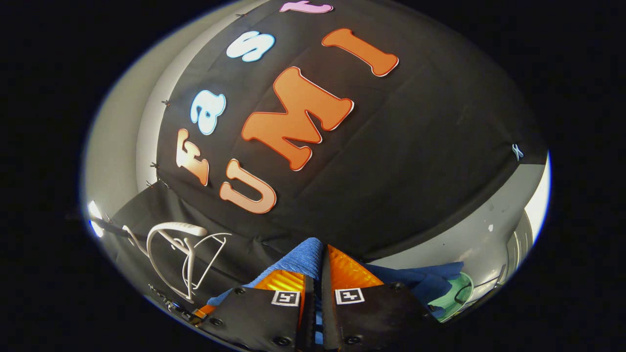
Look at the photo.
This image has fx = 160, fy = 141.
From the viewpoint of this photo, the blue garment at x=305, y=259 is 10.2 centimetres away.
From the viewpoint of this photo, the spot at pixel x=292, y=74 is 45.8 centimetres away.
From the viewpoint of this photo, the spot at pixel x=405, y=195 is 69.4 centimetres away.
